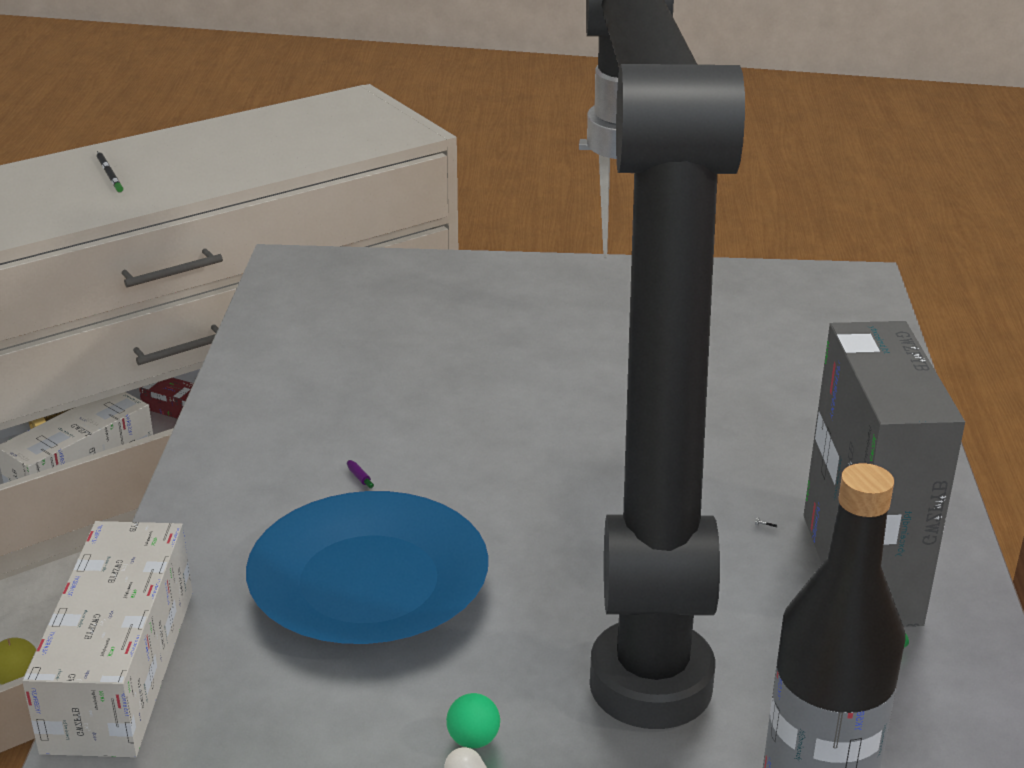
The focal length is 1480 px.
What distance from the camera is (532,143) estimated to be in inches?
142.81

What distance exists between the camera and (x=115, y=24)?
437.7cm

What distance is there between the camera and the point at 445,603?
120.9 cm

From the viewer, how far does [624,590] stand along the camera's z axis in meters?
1.048

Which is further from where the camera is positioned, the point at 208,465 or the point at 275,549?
the point at 208,465

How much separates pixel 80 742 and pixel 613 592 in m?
0.403

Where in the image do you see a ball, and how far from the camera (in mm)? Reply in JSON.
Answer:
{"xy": [473, 720], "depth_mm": 1067}

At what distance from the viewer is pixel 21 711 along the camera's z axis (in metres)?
1.873

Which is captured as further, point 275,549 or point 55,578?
point 55,578

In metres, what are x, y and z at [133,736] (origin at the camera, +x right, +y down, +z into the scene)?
(-0.274, 0.256, 1.070)

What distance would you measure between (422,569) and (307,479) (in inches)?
7.01

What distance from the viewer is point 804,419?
146.8cm

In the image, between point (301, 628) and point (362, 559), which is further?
point (362, 559)

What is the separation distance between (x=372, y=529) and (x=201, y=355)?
80.4 cm

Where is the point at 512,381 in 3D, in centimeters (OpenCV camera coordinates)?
(0.1, -0.3, 152.6)

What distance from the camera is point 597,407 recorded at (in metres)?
1.485

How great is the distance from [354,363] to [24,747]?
0.768 meters

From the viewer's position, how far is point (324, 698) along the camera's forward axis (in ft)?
3.718
